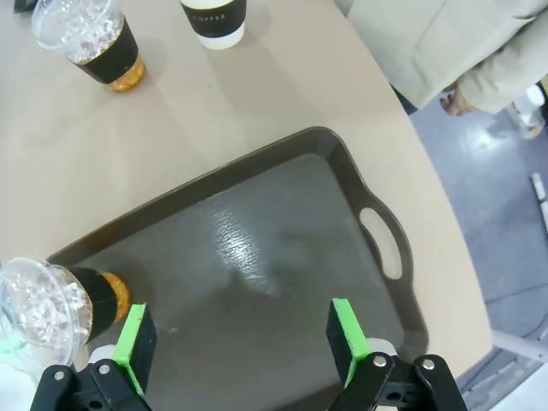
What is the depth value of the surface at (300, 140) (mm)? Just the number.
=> 317
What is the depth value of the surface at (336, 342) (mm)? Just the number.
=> 115
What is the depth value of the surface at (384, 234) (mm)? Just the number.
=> 306
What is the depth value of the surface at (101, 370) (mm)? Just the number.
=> 83
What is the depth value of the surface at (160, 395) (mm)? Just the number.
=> 308
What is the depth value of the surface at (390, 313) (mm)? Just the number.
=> 295
